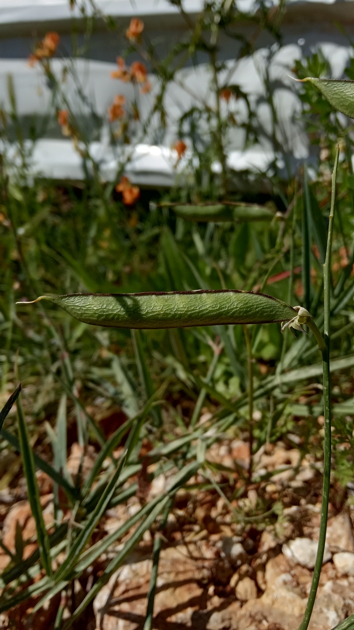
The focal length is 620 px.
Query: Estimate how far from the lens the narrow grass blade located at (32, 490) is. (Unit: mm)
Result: Approximately 186 millimeters.
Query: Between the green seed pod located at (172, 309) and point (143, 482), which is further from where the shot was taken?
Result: Point (143, 482).
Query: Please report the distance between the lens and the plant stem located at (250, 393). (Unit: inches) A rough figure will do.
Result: Approximately 8 inches.
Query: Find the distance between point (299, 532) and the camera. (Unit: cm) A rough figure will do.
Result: Approximately 20 centimeters.
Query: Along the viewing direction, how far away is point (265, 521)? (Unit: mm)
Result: Approximately 202 millimeters.
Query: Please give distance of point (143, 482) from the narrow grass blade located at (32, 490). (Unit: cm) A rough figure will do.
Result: Approximately 4 centimeters.
